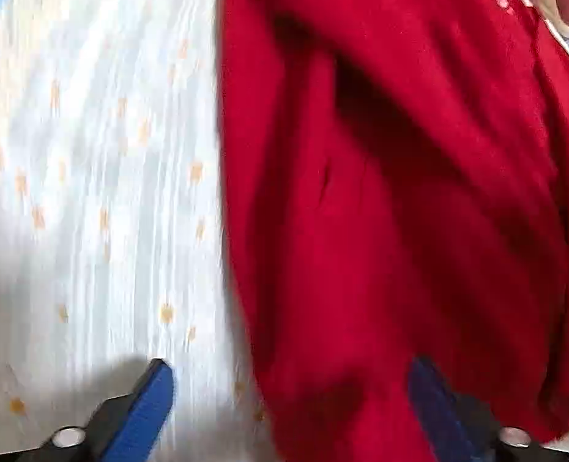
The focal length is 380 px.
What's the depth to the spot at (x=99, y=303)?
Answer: about 4.7 inches
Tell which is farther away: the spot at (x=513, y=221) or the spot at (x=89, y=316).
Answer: the spot at (x=513, y=221)
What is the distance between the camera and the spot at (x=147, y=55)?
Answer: about 6.0 inches
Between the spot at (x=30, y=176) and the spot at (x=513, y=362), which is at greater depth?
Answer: the spot at (x=513, y=362)
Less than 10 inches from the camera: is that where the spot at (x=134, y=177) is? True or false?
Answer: true
